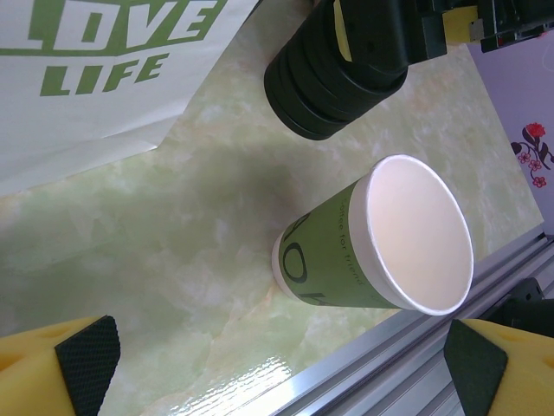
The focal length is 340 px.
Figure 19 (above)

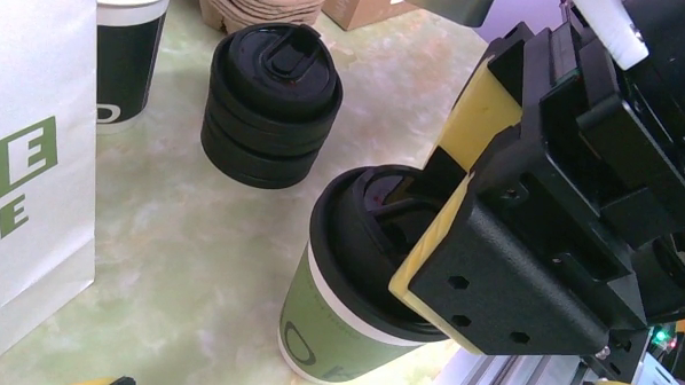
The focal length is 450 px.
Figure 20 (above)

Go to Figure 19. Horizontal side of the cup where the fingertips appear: left
